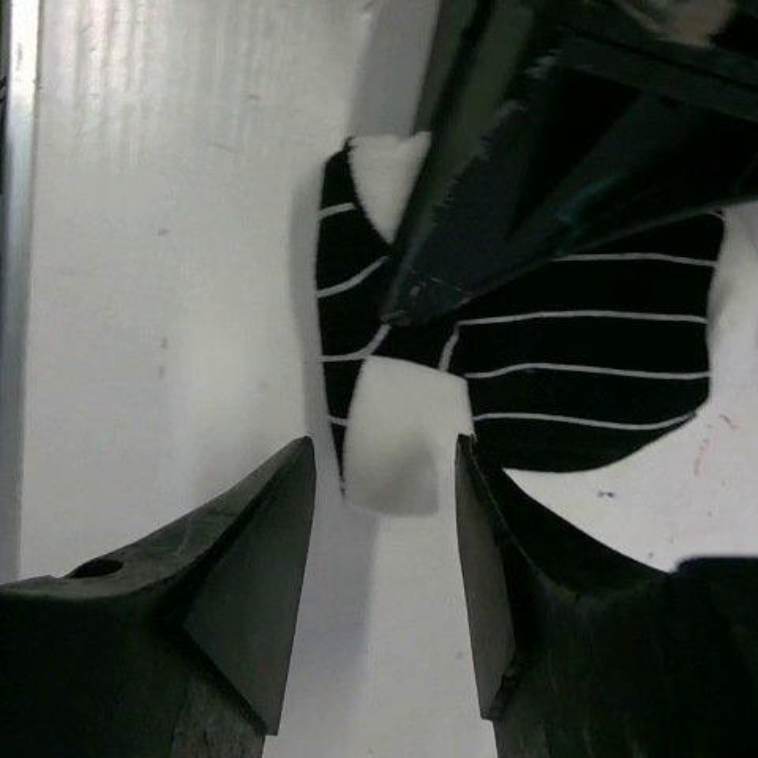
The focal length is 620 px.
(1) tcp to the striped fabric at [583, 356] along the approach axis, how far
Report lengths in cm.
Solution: 4.4 cm
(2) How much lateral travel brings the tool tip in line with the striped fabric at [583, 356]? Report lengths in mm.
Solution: 59 mm to the right
